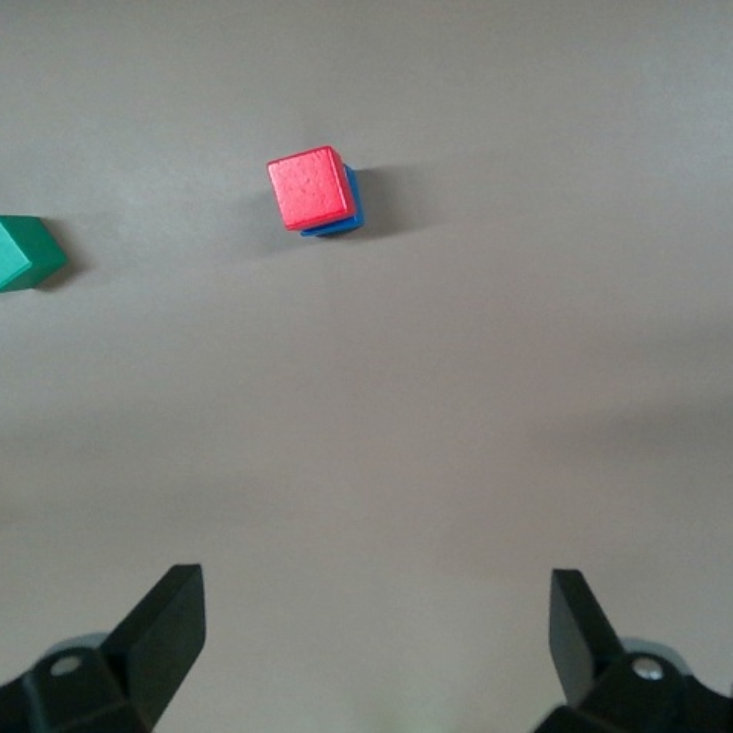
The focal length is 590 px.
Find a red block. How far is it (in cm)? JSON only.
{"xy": [312, 184], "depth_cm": 43.2}
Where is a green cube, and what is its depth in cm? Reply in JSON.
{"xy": [12, 252], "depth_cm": 49.5}
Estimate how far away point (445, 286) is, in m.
0.54
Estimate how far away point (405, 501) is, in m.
0.58
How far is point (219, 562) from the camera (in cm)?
61.1
